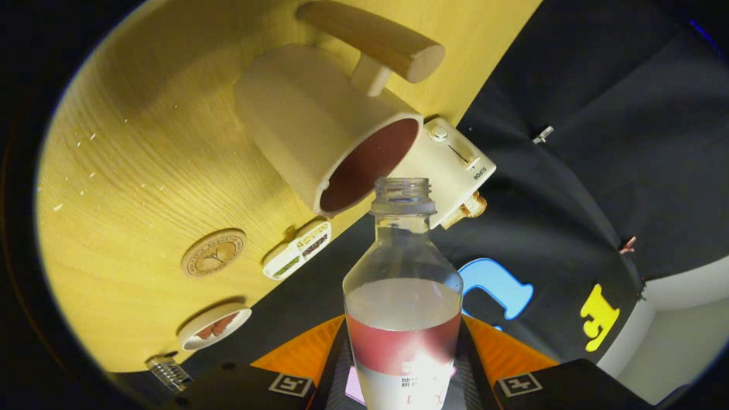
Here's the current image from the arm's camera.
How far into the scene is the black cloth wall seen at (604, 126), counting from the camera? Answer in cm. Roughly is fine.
64 cm

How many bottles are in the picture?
Just one

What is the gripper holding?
A clear bottle with a red and white label

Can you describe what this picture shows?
A gripper with orange fingers holds a clear bottle near a cream cup with a wooden handle on a light wooden surface, with black cloth and colourful shapes to the side.

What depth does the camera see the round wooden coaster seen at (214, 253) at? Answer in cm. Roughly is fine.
24 cm

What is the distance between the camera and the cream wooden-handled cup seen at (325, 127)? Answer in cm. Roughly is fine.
10 cm

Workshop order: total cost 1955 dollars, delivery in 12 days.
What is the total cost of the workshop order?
The total cost is 1955 dollars.

